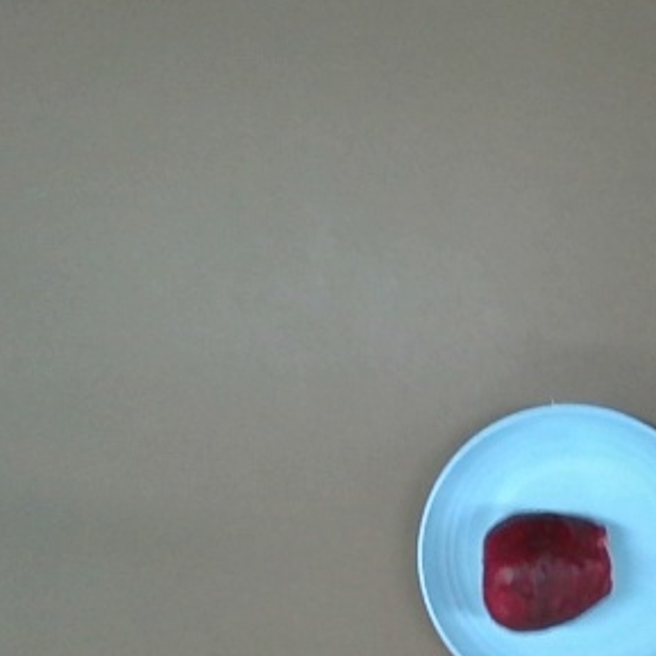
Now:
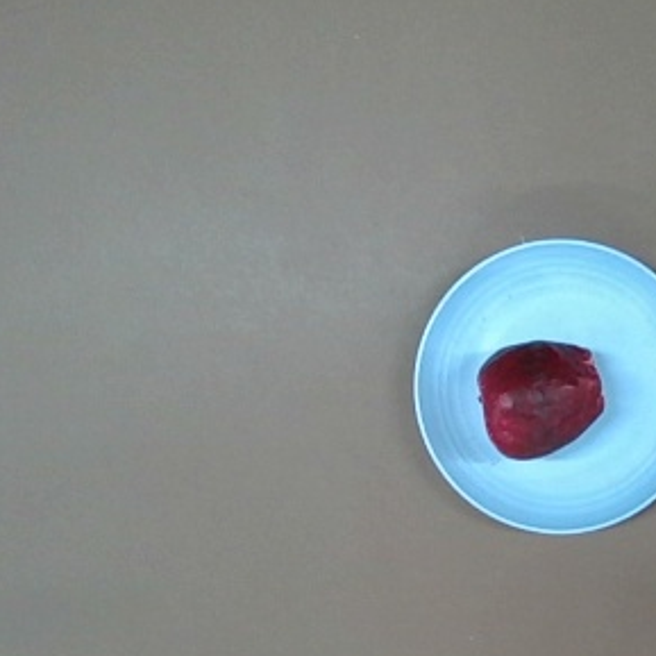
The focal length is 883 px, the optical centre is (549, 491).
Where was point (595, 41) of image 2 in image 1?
out of view
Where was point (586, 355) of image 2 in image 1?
[600, 533]
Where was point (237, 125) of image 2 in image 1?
[283, 240]
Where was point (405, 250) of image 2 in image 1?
[433, 389]
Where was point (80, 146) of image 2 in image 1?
[127, 239]
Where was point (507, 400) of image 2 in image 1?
[507, 574]
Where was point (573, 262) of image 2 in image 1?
[603, 429]
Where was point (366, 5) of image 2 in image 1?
[429, 138]
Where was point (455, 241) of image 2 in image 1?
[485, 387]
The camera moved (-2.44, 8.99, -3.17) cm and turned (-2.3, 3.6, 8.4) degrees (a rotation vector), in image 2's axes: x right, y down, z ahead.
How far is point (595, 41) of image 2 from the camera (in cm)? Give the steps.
Match in image 1: out of view, so can't triangulate
Depth ≈ 58.3 cm
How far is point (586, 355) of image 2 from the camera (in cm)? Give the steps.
Match in image 1: (600, 533)
Lens distortion: small
Corrected for the turn = (600, 533) rotated by (2.3, -3.6, -8.4) degrees = (548, 494)
Shift in y = 494 − 355 = 139 px
Pixels from centre = 494 − 491 = 3 px
Depth = (focal length × move down − pixels from centre × move ahead) / shift = (883 × 8.99 − 3 × (-3.17)) / 139 = (7938.17 − (-9.51)) / 139 = 7947.68 / 139 = 57.2 cm
